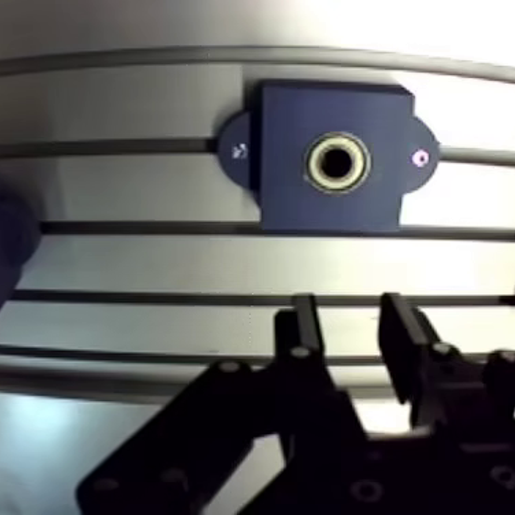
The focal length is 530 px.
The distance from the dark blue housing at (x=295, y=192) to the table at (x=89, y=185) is 4.6in.
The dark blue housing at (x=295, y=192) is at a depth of 10.4in.
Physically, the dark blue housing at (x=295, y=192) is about 4.7in in length.
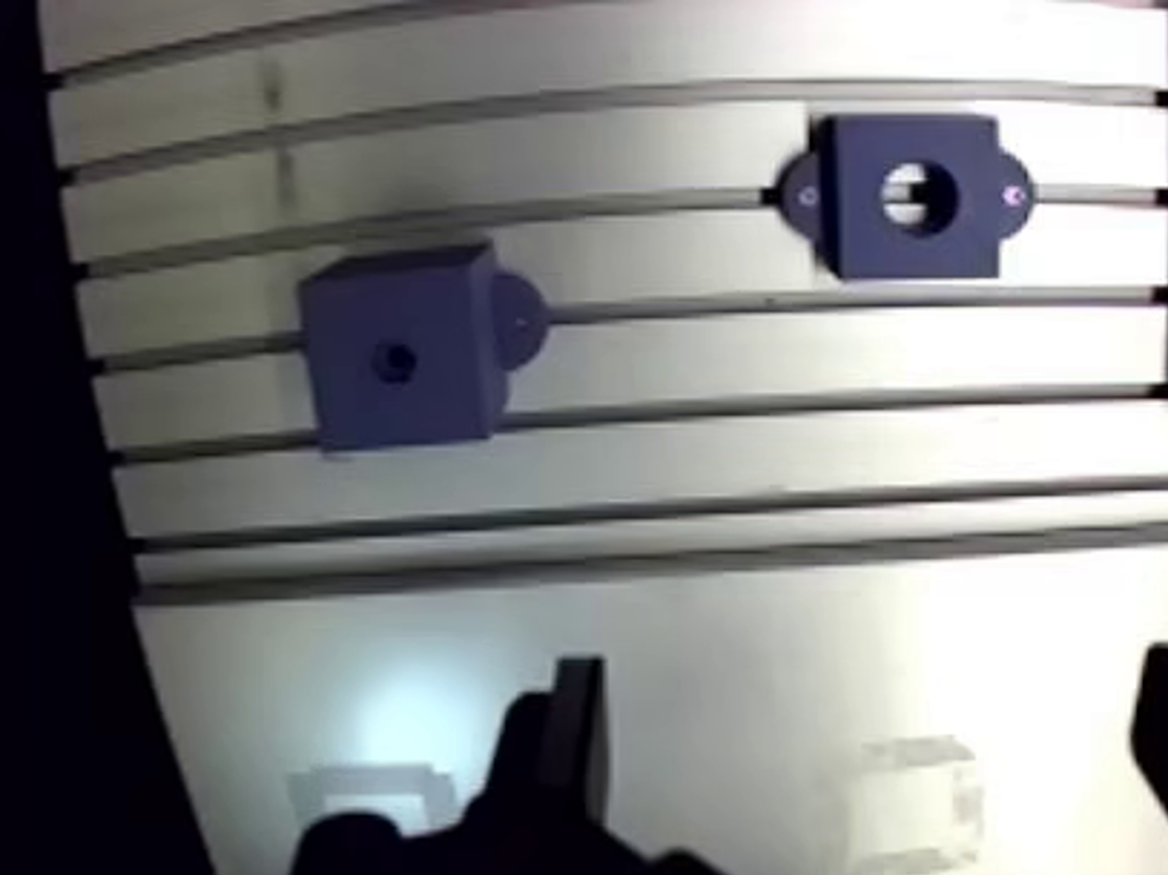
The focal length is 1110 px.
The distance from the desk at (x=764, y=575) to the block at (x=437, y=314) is 8.2in.
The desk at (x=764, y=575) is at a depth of 21.4in.
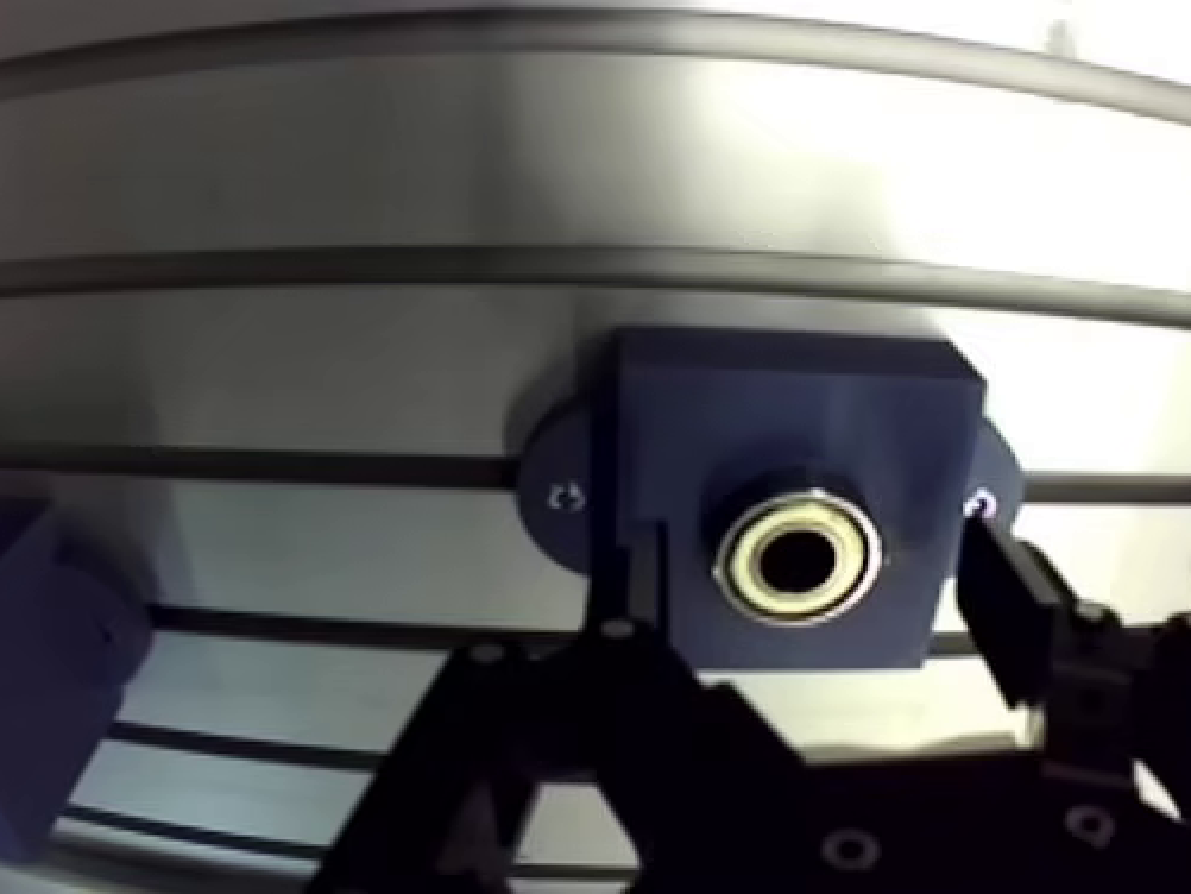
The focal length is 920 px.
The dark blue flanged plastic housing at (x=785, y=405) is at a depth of 7.0in.
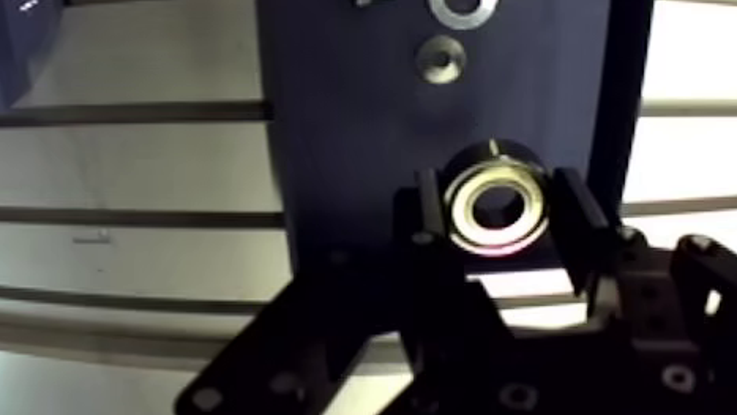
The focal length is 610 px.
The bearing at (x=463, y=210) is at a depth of 6.9in.
